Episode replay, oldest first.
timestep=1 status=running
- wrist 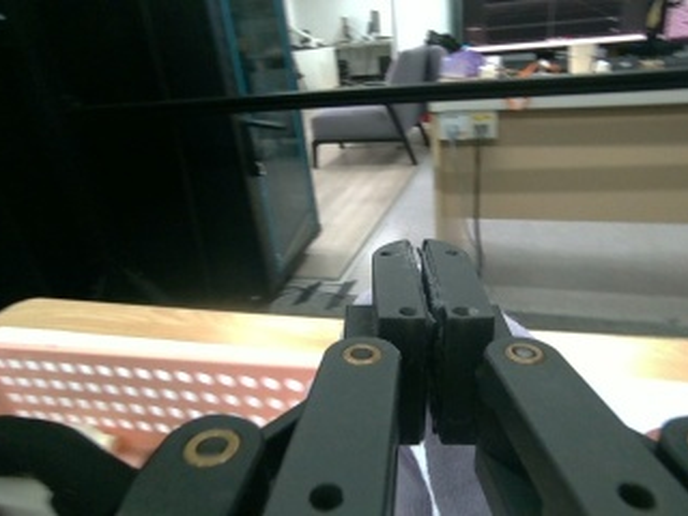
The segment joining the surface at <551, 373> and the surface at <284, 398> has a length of 0.8 feet.
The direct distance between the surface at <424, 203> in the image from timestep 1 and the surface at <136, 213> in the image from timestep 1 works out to 5.0 feet.
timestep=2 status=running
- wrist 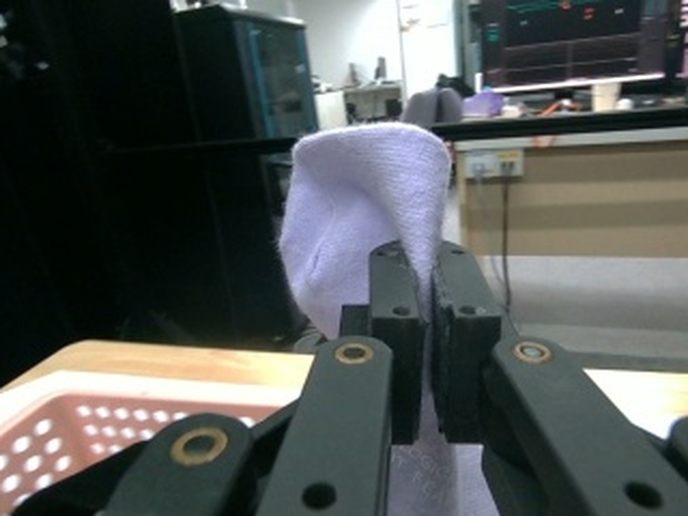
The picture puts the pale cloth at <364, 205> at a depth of 0.4 feet.
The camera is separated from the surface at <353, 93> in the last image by 16.2 feet.
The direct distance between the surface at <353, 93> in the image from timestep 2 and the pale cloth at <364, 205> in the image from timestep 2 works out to 16.8 feet.
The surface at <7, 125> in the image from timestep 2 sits 4.3 feet from the camera.
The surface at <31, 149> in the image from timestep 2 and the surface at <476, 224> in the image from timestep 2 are 4.2 feet apart.
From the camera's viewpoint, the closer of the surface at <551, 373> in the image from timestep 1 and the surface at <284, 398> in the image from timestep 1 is the surface at <551, 373> in the image from timestep 1.
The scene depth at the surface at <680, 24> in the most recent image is 4.6 feet.
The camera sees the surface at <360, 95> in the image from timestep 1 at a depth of 3.5 feet.
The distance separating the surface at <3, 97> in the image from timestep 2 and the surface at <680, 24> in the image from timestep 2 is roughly 6.6 feet.
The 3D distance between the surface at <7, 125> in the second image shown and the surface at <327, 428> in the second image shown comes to 5.2 feet.
